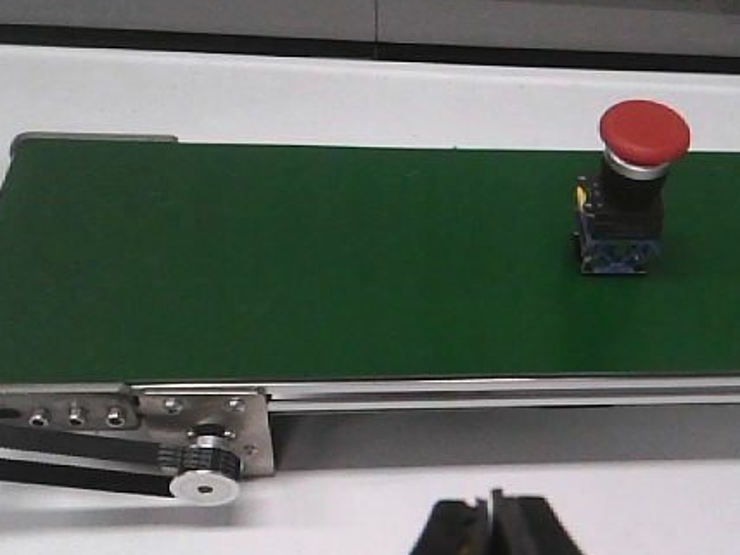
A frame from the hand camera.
**How far is the red button at (x=647, y=133) from the green conveyor belt at (x=140, y=260)?
(a) 22.6 cm (b) 33.7 cm**
(a) 22.6 cm

**How wide must the gripper open to fit around the red button at (x=647, y=133)?
(a) 3.6 cm (b) 1.7 cm**
(a) 3.6 cm

**Report the depth value at the green conveyor belt.
(a) 37.8 cm (b) 94.2 cm (c) 148.7 cm (d) 59.6 cm**
(a) 37.8 cm

